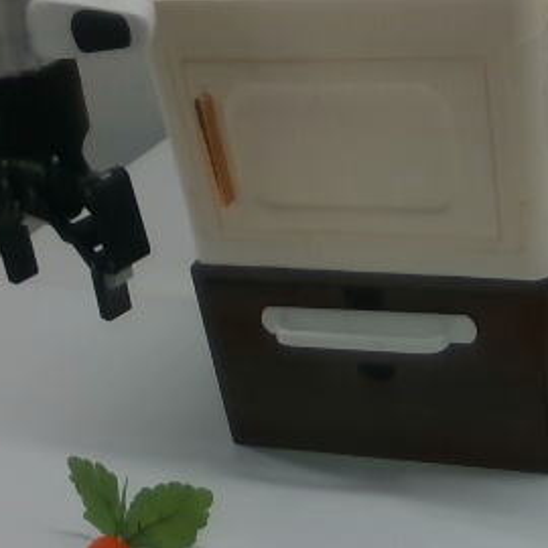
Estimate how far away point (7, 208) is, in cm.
79.7
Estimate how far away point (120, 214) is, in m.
0.750
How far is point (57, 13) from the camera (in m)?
0.692
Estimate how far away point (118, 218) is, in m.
0.750
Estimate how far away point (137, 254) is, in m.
0.768
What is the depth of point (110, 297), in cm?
79.0
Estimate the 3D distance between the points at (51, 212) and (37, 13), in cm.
12.6
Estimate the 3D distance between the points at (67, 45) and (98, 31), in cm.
1.9
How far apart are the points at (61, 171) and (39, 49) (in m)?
0.078
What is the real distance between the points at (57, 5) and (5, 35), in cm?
3.4
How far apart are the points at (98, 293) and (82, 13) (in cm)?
17.7
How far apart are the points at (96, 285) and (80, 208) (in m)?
0.049
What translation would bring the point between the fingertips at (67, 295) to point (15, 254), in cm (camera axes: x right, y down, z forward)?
-3.8, -2.8, 0.8
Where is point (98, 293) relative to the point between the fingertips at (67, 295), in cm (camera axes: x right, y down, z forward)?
3.1, 0.2, -4.3
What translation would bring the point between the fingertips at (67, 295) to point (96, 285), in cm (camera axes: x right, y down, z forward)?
3.0, -0.3, -4.6
